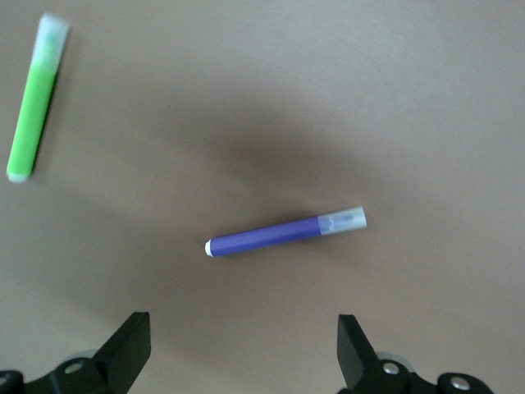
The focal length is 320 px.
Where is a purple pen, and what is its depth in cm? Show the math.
Location: (350, 219)
Edge pixels: (205, 250), (364, 216)
Span in the image = √((364 - 205)² + (250 - 216)²) = 163 px
Actual span ≈ 13.2 cm
Distance = focal length · actual span / span in the image = 320 · 13.2 / 163 = 25.9 cm
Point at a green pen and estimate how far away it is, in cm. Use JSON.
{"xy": [52, 33], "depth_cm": 22.2}
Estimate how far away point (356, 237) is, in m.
0.255
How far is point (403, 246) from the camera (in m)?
0.253
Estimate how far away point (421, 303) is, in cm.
27.0
